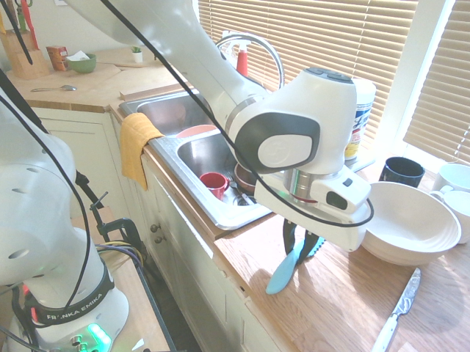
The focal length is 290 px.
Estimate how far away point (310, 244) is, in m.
0.51
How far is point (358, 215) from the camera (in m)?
0.41
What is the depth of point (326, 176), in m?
0.41
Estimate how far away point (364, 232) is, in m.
0.43
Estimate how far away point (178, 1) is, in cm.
27.3
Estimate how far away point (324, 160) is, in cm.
40.0
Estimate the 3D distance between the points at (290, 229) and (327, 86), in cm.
27.1
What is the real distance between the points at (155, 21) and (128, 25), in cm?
2.4
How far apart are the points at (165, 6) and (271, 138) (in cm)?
17.2
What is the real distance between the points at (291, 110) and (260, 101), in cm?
4.0
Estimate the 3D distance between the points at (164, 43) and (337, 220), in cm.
33.8
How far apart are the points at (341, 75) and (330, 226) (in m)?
0.22
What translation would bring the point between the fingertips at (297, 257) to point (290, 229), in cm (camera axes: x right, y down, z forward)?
-1.9, -6.0, -3.3
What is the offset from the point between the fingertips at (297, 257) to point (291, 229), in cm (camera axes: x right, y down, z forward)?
-1.8, -6.1, -3.5
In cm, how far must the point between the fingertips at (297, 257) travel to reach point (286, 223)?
8.3
